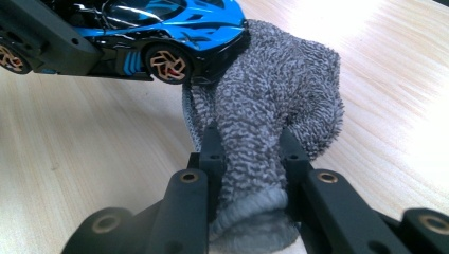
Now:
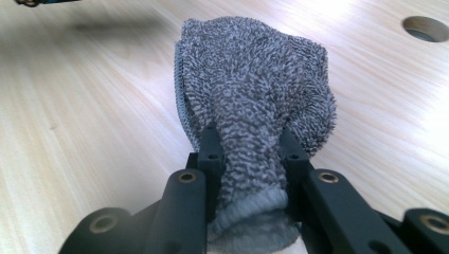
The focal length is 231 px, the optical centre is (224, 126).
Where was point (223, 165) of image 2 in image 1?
on the gripper
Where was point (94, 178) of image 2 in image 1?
hidden
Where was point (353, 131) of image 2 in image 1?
[409, 195]
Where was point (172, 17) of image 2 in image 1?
hidden
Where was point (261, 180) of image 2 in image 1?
moved
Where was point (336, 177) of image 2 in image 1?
on the gripper
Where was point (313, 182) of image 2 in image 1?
on the gripper
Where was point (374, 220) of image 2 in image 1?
on the gripper
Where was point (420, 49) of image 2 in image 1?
out of view
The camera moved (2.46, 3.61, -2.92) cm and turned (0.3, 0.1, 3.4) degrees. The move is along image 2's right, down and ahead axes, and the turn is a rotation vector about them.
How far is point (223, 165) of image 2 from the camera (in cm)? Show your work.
In image 1: it moves with the camera, so can't triangulate
Estimated depth ≈ 7.8 cm
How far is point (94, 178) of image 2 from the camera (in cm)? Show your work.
In image 1: hidden, so can't triangulate
Estimated depth ≈ 16.5 cm
